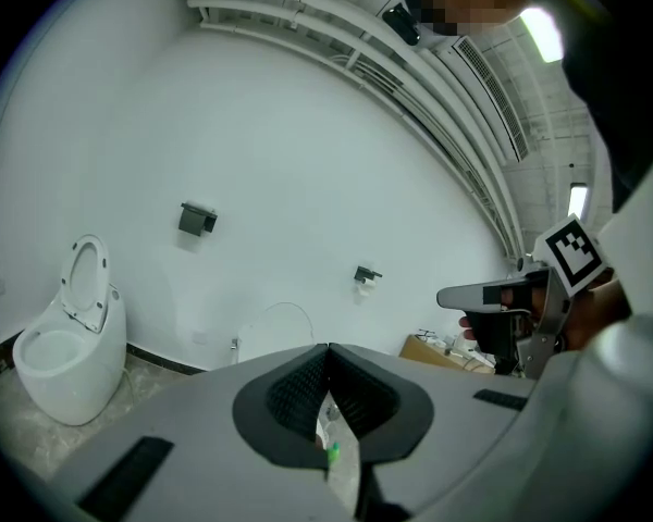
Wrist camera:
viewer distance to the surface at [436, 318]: 165.8 centimeters
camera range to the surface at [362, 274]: 113.2 centimeters
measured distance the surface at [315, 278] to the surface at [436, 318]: 158.6 centimeters
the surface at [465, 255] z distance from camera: 174.0 centimeters
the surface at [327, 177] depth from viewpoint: 99.3 centimeters
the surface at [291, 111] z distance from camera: 83.8 centimeters
